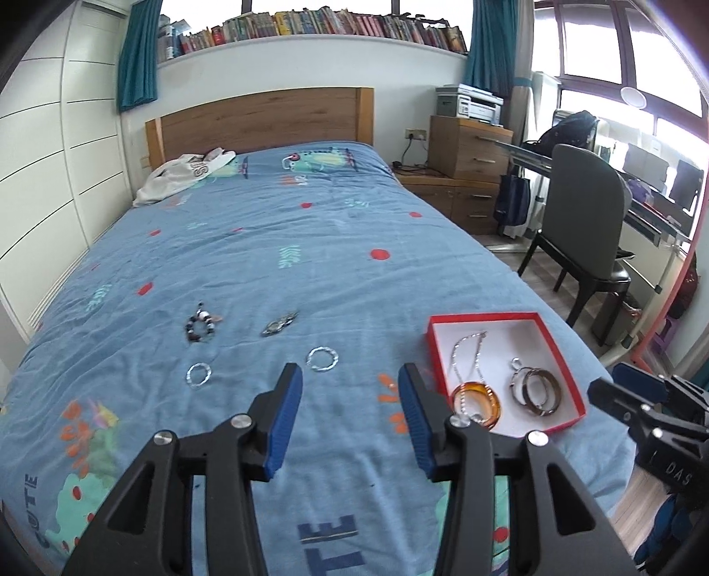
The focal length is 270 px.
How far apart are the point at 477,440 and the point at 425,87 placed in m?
2.173

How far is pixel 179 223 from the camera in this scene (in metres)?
0.802

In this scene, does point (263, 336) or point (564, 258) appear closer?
point (263, 336)

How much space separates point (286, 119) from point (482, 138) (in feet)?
4.225

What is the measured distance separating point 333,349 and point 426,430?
0.319 metres

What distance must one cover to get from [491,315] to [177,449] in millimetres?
433

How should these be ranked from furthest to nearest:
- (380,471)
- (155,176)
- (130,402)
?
(155,176) → (130,402) → (380,471)

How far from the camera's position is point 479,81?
4.505ft

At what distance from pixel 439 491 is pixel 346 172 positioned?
132.3cm

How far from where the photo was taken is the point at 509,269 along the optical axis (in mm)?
603

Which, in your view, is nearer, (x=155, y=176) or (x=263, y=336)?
(x=263, y=336)

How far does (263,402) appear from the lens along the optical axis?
87mm

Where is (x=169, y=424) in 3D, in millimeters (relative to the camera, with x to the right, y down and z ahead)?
(-244, 170, 276)

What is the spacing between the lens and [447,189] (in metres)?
1.631

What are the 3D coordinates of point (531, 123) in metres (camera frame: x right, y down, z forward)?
(1.310, -1.262, 1.333)

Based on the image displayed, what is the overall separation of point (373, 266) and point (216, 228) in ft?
1.647

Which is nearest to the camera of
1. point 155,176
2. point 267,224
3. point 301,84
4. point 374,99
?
point 267,224

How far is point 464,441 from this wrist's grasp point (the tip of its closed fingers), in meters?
0.073

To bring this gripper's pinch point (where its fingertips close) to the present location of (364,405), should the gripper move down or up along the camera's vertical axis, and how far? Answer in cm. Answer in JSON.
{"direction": "down", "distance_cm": 9.7}

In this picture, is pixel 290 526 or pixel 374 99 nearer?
pixel 290 526

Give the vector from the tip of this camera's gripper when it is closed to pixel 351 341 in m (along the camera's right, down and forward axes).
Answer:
(0.001, 0.029, 0.271)

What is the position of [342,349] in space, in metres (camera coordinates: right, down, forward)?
(-0.012, 0.074, 0.389)

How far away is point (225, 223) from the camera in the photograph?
0.756 meters

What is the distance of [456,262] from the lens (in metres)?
0.580

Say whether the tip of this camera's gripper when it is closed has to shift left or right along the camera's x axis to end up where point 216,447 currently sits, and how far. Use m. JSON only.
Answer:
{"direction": "left", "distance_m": 0.038}

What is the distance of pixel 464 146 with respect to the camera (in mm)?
1450

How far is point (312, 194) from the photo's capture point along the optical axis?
0.954 m
